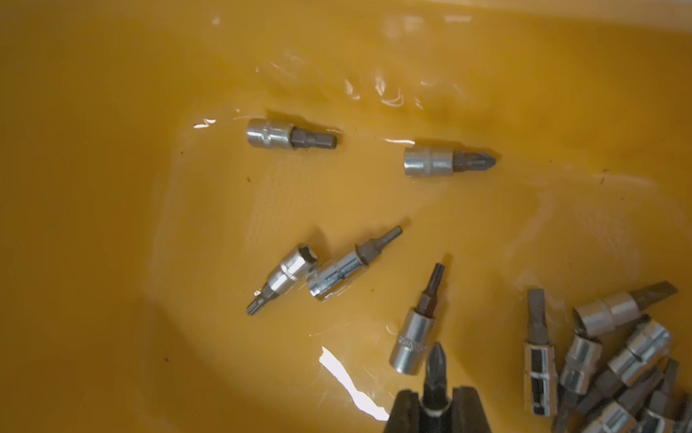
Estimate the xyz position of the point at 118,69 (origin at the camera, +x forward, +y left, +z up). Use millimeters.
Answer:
(125, 75, 46)

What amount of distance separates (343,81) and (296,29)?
2.2 cm

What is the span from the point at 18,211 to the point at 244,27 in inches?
3.82

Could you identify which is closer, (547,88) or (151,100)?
(547,88)

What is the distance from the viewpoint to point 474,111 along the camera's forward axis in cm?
10.2

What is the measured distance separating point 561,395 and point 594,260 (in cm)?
4.6

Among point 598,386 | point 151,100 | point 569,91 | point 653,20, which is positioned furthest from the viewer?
point 151,100

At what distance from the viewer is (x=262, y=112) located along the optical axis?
0.145 meters

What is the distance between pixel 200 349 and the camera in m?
0.154

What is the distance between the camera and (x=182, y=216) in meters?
0.158

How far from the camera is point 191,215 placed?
15.7cm

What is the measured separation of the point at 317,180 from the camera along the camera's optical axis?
0.448 feet

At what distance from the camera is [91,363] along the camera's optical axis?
0.155 meters

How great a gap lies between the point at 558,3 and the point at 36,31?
0.136 meters

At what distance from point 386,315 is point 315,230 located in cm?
4.2

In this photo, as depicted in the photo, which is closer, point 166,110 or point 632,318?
point 632,318

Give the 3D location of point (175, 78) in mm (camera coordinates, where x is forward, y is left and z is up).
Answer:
(134, 62, 48)

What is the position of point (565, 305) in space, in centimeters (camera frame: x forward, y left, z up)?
(10.9, -7.9, -3.0)

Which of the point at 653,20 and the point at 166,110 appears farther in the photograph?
the point at 166,110

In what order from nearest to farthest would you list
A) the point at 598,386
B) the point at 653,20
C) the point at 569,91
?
the point at 653,20 → the point at 569,91 → the point at 598,386

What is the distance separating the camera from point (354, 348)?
0.132 meters

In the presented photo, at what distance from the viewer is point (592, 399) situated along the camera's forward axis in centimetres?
10.2

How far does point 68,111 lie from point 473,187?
141 mm
